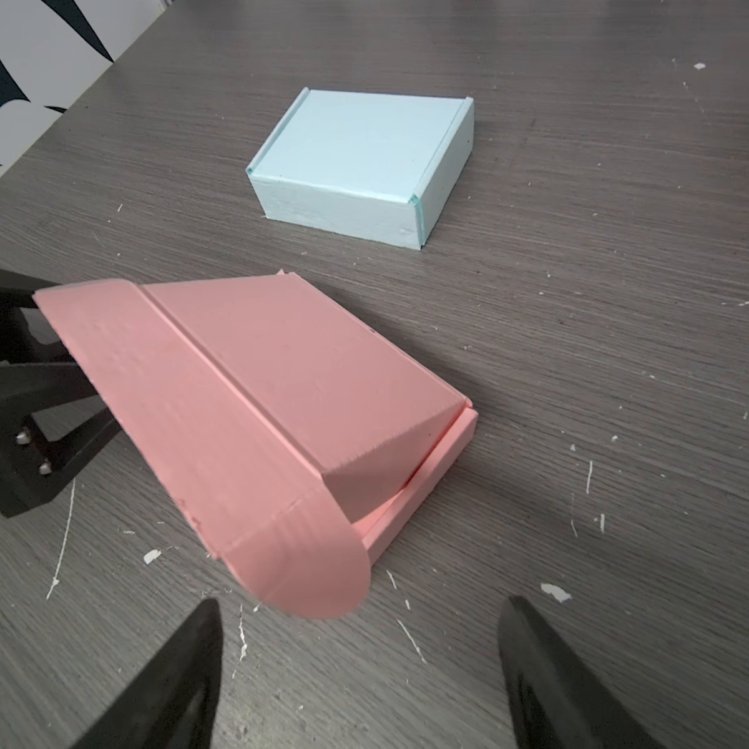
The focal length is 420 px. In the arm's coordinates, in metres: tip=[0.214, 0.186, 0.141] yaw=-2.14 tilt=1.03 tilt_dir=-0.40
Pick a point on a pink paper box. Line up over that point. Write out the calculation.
Pink paper box: at (297, 432)
Going straight down, the gripper lands at: (435, 630)
Error right in the picture ≈ -0.030 m
Error up in the picture ≈ 0.057 m
Picture right, in the arm's axes = (cos(yaw), sin(yaw)) = (cos(-2.14), sin(-2.14)) = (-0.539, -0.842)
Picture up, in the arm's axes = (-sin(yaw), cos(yaw)) = (0.842, -0.539)
Move = error right × picture right + error up × picture up = -0.030 × (-0.539, -0.842) + 0.057 × (0.842, -0.539) = (0.064, -0.005) m
Target = tip + move = (0.214, 0.186) + (0.064, -0.005) = (0.278, 0.181) m
Length of the move = √(0.064² + (-0.005)²) = 0.064 m
Lined up before moving (within 0.02 m)? 0.064 ≥ 0.02, so no
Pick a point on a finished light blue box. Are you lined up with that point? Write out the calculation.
Finished light blue box: at (355, 167)
Going straight down, the gripper lands at: (435, 630)
Error right in the picture ≈ -0.025 m
Error up in the picture ≈ 0.276 m
Picture right, in the arm's axes = (cos(yaw), sin(yaw)) = (cos(-2.14), sin(-2.14)) = (-0.539, -0.842)
Picture up, in the arm's axes = (-sin(yaw), cos(yaw)) = (0.842, -0.539)
Move = error right × picture right + error up × picture up = -0.025 × (-0.539, -0.842) + 0.276 × (0.842, -0.539) = (0.246, -0.128) m
Target = tip + move = (0.214, 0.186) + (0.246, -0.128) = (0.460, 0.058) m
Length of the move = √(0.246² + (-0.128)²) = 0.277 m
Lined up (within 0.02 m)? 0.277 ≥ 0.02, so no
